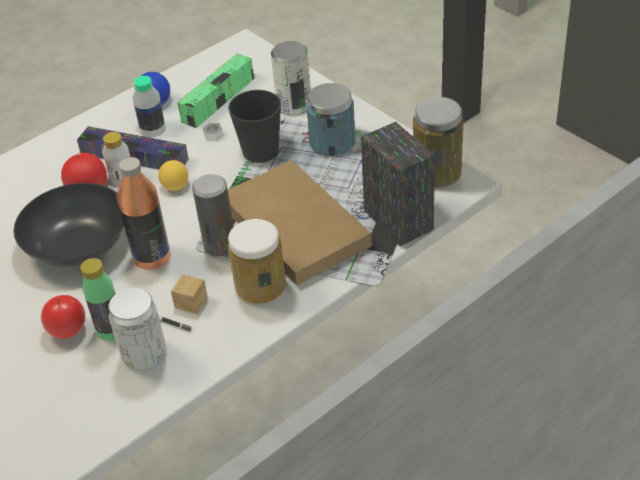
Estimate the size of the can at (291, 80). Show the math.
Physical size ≈ 13.1 cm
Edges: (288, 41), (294, 114)
Size in the image = √((294 - 288)² + (114 - 41)²) = 73 px
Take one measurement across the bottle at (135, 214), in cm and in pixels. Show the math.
Physical size ≈ 5.8 cm
Edges: (122, 218), (160, 208)
Size in the image = √((160 - 122)² + (218 - 208)²) = 39 px
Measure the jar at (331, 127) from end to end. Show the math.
Physical size ≈ 12.1 cm
Edges: (328, 83), (333, 154)
Size in the image = √((333 - 328)² + (154 - 83)²) = 71 px
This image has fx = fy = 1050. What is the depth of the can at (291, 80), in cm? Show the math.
Depth = focal length · physical size / size in the image = 1050 · 13.1 / 73 = 188.4 cm
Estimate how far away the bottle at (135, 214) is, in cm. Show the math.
Depth = focal length · physical size / size in the image = 1050 · 5.8 / 39 = 156.2 cm
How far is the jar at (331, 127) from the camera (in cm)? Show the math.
Depth = focal length · physical size / size in the image = 1050 · 12.1 / 71 = 178.9 cm
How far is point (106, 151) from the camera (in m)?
1.765
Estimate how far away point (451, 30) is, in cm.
293.8
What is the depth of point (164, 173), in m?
1.756
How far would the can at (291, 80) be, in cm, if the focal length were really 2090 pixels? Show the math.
Depth = focal length · physical size / size in the image = 2090 · 13.1 / 73 = 375.1 cm
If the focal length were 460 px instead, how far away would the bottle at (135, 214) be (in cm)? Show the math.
Depth = focal length · physical size / size in the image = 460 · 5.8 / 39 = 68.4 cm
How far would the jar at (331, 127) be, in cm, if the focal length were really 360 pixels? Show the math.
Depth = focal length · physical size / size in the image = 360 · 12.1 / 71 = 61.4 cm
